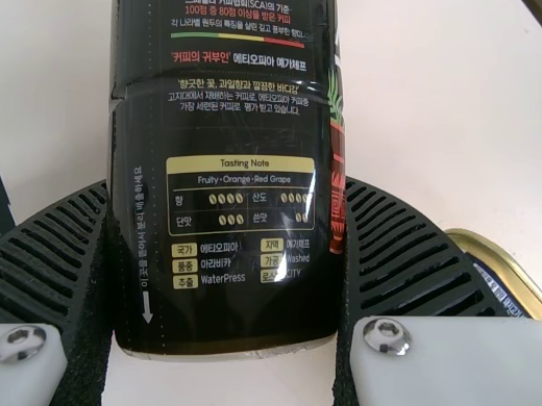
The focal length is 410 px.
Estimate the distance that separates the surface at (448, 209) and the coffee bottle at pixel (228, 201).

Approx. 0.152 meters.

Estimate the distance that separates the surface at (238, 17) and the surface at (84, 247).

Approx. 0.061 meters.

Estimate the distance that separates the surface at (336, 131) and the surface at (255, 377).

Approx. 0.111 meters.

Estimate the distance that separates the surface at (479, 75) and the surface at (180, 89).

Approx. 0.206 meters.

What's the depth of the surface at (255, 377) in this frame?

Approx. 0.164 meters.

